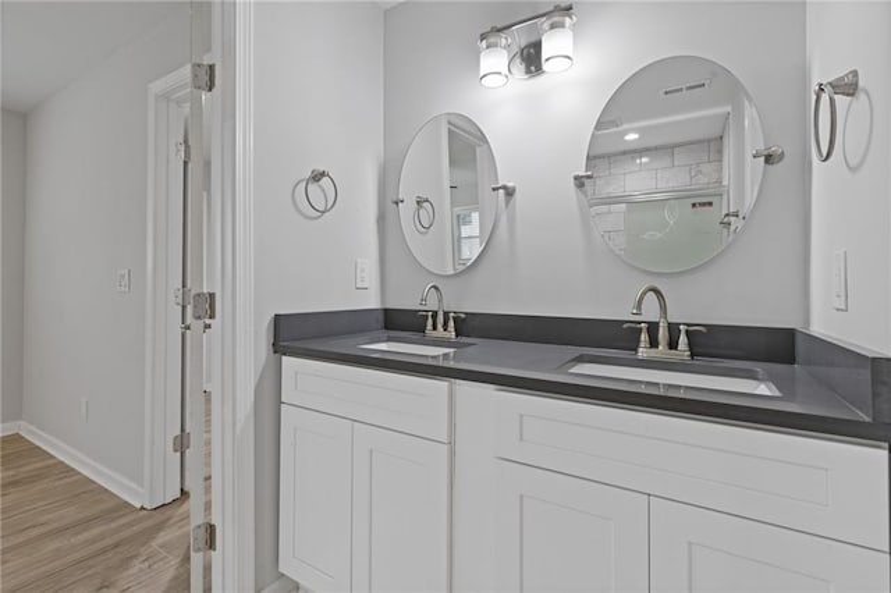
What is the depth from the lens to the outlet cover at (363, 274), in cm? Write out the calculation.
Edge pixels: (363, 258), (363, 289)
Actual size parallel to the image plane: about 13.7 cm
Size in the image = 289 - 258 = 31 px
Focal length: about 470 px
Distance = focal length * actual size / size in the image = 470 * 13.7 / 31 = 207.7 cm
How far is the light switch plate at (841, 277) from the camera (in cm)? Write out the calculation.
Edge pixels: (841, 250), (840, 311)
Actual size parallel to the image plane: about 13.7 cm
Size in the image = sqrt((841 - 840)^2 + (311 - 250)^2) = 61 px
Distance = focal length * actual size / size in the image = 470 * 13.7 / 61 = 105.6 cm
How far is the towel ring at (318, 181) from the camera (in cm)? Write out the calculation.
Edge pixels: (320, 169), (320, 216)
Actual size parallel to the image plane: about 17.7 cm
Size in the image = 216 - 169 = 47 px
Distance = focal length * actual size / size in the image = 470 * 17.7 / 47 = 177.0 cm
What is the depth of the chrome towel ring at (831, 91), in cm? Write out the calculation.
Edge pixels: (856, 69), (818, 161)
Actual size parallel to the image plane: about 21.5 cm
Size in the image = sqrt((856 - 818)^2 + (161 - 69)^2) = 100 px
Distance = focal length * actual size / size in the image = 470 * 21.5 / 100 = 101.0 cm
